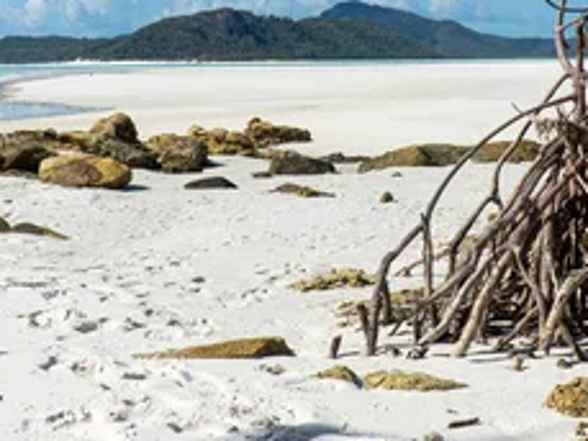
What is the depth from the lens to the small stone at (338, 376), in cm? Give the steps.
Opposite edges: (315, 373), (362, 383)
Physical span across the view ≈ 20.3 cm
Span in pixels = √((362 − 315)² + (383 − 373)²) = 48 px
Focal length ≈ 1060 px
Distance = focal length × physical span / span in pixels = 1060 × 20.3 / 48 = 448.3 cm
